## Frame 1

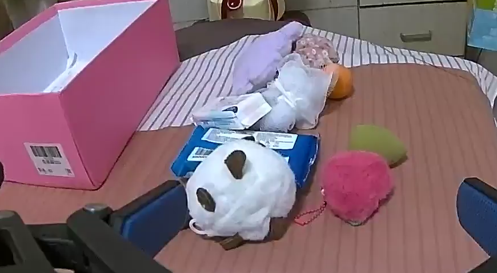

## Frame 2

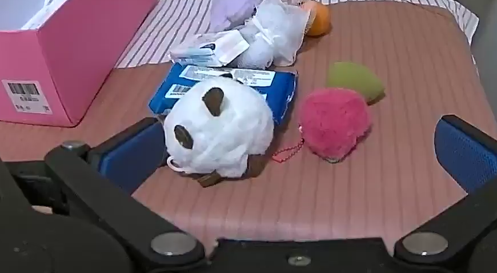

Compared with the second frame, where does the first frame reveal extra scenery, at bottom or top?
top
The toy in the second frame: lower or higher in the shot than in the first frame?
higher
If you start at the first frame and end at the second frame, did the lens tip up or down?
down
